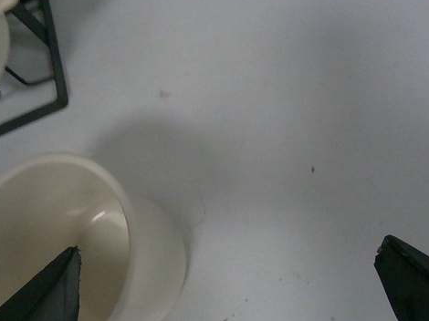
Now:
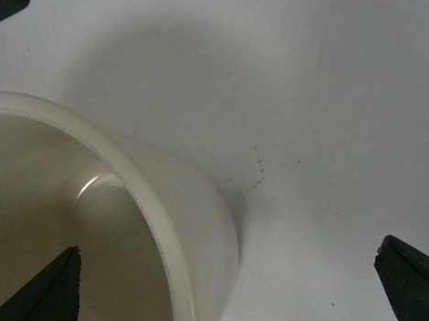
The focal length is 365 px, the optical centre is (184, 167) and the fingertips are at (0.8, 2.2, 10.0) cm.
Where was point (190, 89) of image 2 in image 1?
[164, 162]
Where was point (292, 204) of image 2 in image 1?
[222, 234]
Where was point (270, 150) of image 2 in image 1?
[210, 199]
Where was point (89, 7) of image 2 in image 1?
[105, 111]
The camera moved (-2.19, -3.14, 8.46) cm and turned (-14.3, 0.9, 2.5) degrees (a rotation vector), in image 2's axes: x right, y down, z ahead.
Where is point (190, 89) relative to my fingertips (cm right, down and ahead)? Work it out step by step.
Match in image 1: (164, 162)
Lens distortion: small
Corrected for the turn = (164, 162) rotated by (14.3, -0.9, -2.5) degrees = (155, 70)
Disparity in x = 155 - 190 = -35 px
Pixels from centre = 155 - 184 = -29 px
Depth = (focal length * move right - pixels from centre * move ahead) / disparity = (365 * (-2.19) - (-29) * 8.46) / (-35) = (-799.35 - (-245.34)) / (-35) = -554.01 / (-35) = 15.8 cm
Right of the camera = (x - centre x) * depth / focal length = (190 - 184) * 15.8 / 365 = 0.3 cm
Down from the camera = (y - centre y) * depth / focal length = (89 - 167) * 15.8 / 365 = -3.4 cm
Offset = (right, down, depth) - fingertips = (0.3, -3.4, 15.8) - (0.8, 2.2, 10.0) = (-0.5, -5.6, 5.8) cm
If I closed now, would that point be between the fingertips? no
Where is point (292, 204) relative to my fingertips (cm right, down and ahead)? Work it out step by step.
Match in image 1: (222, 234)
Lens distortion: small
Corrected for the turn = (222, 234) rotated by (14.3, -0.9, -2.5) degrees = (217, 141)
Disparity in x = 217 - 292 = -75 px
Pixels from centre = 217 - 184 = 33 px
Depth = (focal length * move right - pixels from centre * move ahead) / disparity = (365 * (-2.19) - 33 * 8.46) / (-75) = (-799.35 - 279.18) / (-75) = -1078.53 / (-75) = 14.4 cm
Right of the camera = (x - centre x) * depth / focal length = (292 - 184) * 14.4 / 365 = 4.3 cm
Down from the camera = (y - centre y) * depth / focal length = (204 - 167) * 14.4 / 365 = 1.5 cm
Offset = (right, down, depth) - fingertips = (4.3, 1.5, 14.4) - (0.8, 2.2, 10.0) = (3.5, -0.7, 4.4) cm
If I closed now, would that point be between the fingertips? no
